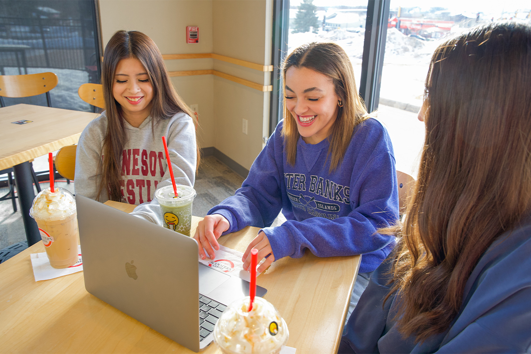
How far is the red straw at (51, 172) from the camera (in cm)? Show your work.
Opposite edges: (50, 152), (52, 192)
True span ≈ 9.3 cm
Span in the image = √((52 - 50)² + (192 - 152)²) = 40 px
Focal length ≈ 370 px
Distance from the camera = focal length · true span / span in the image = 370 · 9.3 / 40 = 86.0 cm
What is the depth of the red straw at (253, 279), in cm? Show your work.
Opposite edges: (254, 248), (251, 310)
True span ≈ 8.4 cm
Span in the image = √((254 - 251)² + (310 - 248)²) = 62 px
Distance from the camera = focal length · true span / span in the image = 370 · 8.4 / 62 = 50.1 cm
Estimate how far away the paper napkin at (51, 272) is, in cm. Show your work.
Opposite edges: (32, 267), (82, 259)
True span ≈ 12.1 cm
Span in the image = √((82 - 32)² + (267 - 259)²) = 51 px
Distance from the camera = focal length · true span / span in the image = 370 · 12.1 / 51 = 87.8 cm
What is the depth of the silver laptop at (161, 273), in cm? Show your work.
Opposite edges: (78, 225), (225, 307)
True span ≈ 30.7 cm
Span in the image = √((225 - 78)² + (307 - 225)²) = 168 px
Distance from the camera = focal length · true span / span in the image = 370 · 30.7 / 168 = 67.6 cm
